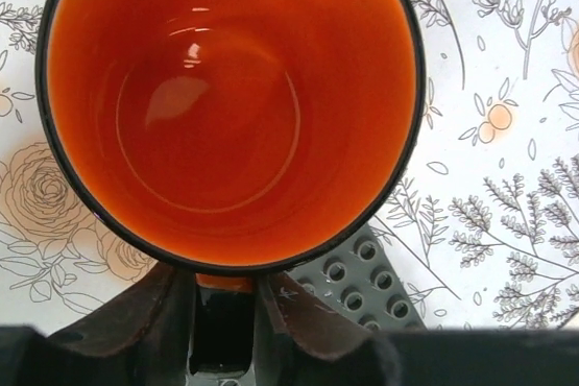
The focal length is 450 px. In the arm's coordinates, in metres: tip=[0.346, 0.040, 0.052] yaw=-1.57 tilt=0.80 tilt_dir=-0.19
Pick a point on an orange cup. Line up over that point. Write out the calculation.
Orange cup: pixel (230, 107)
Going straight down, the gripper lands at: (218, 252)
Error right in the picture ≈ 0.007 m
Error up in the picture ≈ 0.049 m
Picture right, in the arm's axes = (cos(yaw), sin(yaw)) = (cos(-1.57), sin(-1.57)) = (0.001, -1.000)
Picture up, in the arm's axes = (-sin(yaw), cos(yaw)) = (1.000, 0.001)
Move = error right × picture right + error up × picture up = 0.007 × (0.001, -1.000) + 0.049 × (1.000, 0.001) = (0.049, -0.007) m
Target = tip + move = (0.346, 0.040) + (0.049, -0.007) = (0.395, 0.033) m
Distance to move = √(0.049² + (-0.007)²) = 0.049 m
Lined up before the move (within 0.02 m)? 0.049 ≥ 0.02, so no
